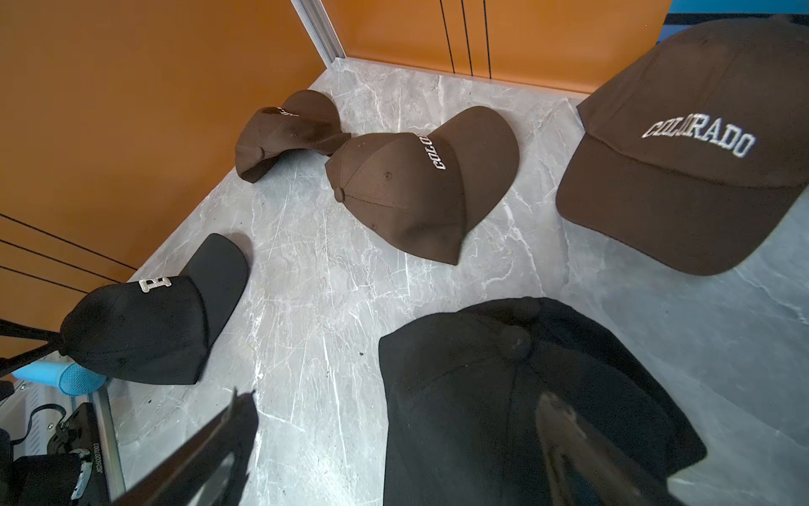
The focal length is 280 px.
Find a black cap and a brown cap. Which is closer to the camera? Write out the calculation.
Black cap: at (141, 331), depth ≈ 36.1 cm
Brown cap: at (419, 187), depth ≈ 29.9 cm
Compare the depths: 29.9 < 36.1
Closer: brown cap
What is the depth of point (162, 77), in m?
0.499
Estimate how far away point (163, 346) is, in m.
0.370
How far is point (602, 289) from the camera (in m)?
0.261
